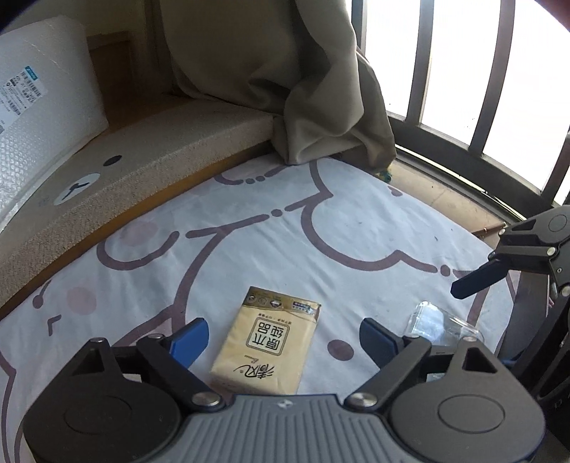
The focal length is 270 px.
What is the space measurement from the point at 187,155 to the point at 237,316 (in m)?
0.217

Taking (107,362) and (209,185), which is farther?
(209,185)

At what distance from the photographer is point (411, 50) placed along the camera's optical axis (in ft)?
1.048

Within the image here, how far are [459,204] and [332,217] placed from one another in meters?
0.306

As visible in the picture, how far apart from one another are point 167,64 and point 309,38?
0.390 metres

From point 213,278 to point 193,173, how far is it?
16.2 cm

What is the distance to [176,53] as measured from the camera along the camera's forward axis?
362 millimetres

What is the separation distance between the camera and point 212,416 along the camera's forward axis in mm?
53

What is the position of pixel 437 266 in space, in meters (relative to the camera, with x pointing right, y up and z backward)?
(0.156, -0.007, -0.239)

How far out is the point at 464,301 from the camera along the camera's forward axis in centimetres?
20.9

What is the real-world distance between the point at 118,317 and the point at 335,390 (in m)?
0.188

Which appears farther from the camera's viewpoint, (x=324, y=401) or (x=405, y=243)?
(x=405, y=243)

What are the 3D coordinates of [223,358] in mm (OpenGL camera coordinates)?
(-37, -61, -152)

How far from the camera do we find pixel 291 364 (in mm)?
152

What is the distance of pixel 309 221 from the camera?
28.1cm

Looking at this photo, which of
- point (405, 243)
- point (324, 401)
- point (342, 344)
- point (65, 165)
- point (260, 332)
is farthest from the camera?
point (65, 165)

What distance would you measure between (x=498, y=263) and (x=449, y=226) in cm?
15.7

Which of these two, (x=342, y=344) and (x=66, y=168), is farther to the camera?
(x=66, y=168)

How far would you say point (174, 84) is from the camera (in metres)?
0.497

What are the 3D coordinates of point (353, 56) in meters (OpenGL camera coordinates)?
(0.092, 0.271, -0.268)

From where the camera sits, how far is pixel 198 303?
0.689 feet

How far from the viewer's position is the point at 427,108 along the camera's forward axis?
366 millimetres

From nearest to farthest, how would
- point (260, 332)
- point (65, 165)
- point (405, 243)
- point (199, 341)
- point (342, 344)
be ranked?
point (199, 341), point (260, 332), point (342, 344), point (405, 243), point (65, 165)
